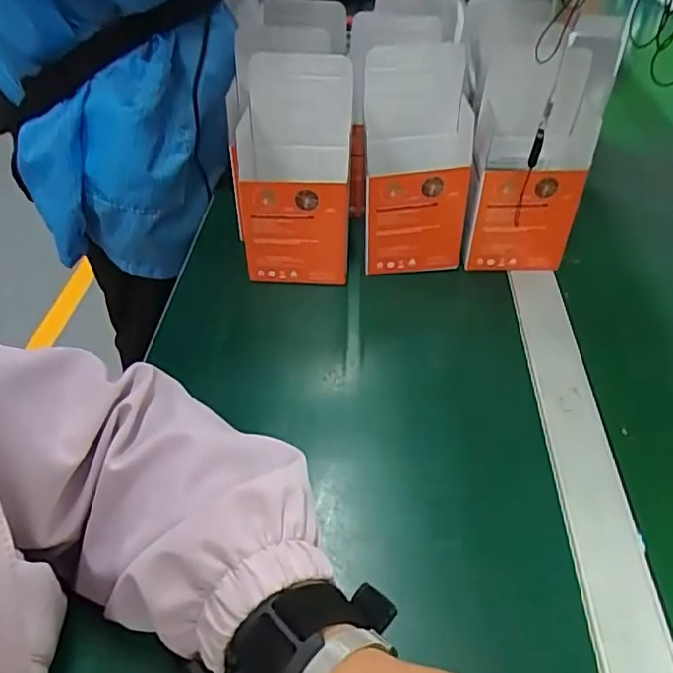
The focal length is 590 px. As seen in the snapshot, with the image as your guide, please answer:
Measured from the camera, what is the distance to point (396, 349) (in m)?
0.607

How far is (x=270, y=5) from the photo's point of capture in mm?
599

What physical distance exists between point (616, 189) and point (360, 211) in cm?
30.1

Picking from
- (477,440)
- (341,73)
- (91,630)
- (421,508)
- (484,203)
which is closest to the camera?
(91,630)

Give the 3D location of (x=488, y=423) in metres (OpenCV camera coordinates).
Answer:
(0.167, 0.096, 0.654)

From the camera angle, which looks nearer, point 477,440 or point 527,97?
point 527,97

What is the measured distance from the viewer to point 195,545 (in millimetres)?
257

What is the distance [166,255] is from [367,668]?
52.3 cm

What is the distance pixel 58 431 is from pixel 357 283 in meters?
0.311

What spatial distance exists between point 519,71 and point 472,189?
9.9 centimetres

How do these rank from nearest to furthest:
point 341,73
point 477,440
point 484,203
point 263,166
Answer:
1. point 341,73
2. point 484,203
3. point 263,166
4. point 477,440

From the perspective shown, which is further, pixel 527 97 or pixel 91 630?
pixel 527 97

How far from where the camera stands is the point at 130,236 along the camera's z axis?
60.6 cm

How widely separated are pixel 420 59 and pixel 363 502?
0.561 m

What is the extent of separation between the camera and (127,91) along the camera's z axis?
0.516 metres

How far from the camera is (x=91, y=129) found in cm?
53.9

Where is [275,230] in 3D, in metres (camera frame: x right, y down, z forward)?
(-0.051, -0.088, 0.491)

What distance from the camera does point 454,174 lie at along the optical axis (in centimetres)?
47.0

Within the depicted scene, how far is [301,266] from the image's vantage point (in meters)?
0.513

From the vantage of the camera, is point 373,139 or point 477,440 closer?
point 373,139

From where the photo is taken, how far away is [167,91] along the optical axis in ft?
1.834

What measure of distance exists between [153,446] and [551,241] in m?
0.384

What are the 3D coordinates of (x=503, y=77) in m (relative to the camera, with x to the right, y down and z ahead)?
(0.136, -0.211, 0.481)
